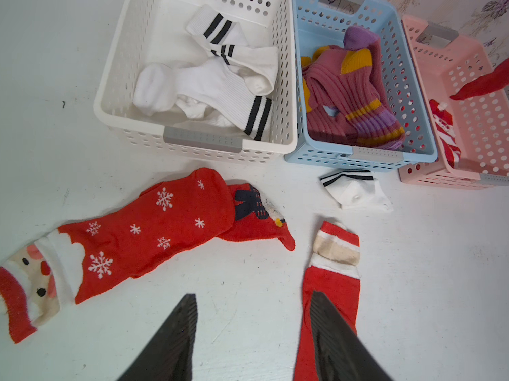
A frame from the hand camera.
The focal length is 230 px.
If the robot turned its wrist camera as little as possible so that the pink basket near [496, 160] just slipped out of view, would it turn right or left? left
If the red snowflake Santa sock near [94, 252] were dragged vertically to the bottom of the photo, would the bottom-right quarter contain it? no
